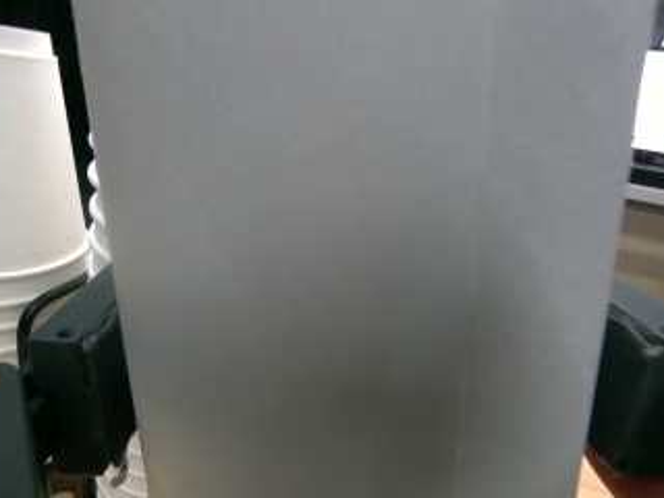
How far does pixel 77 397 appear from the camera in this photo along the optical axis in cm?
6.6

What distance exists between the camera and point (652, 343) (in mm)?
66

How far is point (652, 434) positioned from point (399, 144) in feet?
0.196

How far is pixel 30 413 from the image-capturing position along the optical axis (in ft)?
0.190

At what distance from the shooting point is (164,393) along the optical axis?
6.0 cm

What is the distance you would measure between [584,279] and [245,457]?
4.8cm

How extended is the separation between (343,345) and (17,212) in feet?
0.697

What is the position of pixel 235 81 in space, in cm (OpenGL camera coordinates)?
(-1.0, 1.6, -4.4)

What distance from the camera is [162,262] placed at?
5.2 cm

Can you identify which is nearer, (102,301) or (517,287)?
(517,287)

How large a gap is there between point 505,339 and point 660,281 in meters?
1.843

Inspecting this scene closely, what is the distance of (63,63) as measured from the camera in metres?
1.281

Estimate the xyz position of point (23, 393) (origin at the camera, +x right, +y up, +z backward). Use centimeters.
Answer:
(-4.3, -2.0, -6.0)

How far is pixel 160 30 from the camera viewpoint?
0.044 meters

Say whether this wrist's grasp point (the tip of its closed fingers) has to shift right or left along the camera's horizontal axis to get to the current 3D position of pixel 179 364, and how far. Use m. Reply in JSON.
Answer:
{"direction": "left", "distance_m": 0.022}

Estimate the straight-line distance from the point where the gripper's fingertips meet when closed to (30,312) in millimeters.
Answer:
180

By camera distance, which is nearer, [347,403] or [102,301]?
[347,403]

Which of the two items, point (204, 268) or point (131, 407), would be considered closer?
point (204, 268)

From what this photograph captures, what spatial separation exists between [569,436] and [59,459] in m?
0.076

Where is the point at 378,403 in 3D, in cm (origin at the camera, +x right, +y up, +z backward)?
(0.6, -1.8, -5.4)

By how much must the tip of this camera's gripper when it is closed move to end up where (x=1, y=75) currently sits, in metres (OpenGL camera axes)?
(-0.145, 0.082, -0.073)

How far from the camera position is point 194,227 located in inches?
1.95

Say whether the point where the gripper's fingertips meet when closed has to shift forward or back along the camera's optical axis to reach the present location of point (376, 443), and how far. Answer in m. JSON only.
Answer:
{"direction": "back", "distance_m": 0.057}

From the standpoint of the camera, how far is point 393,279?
0.161 ft
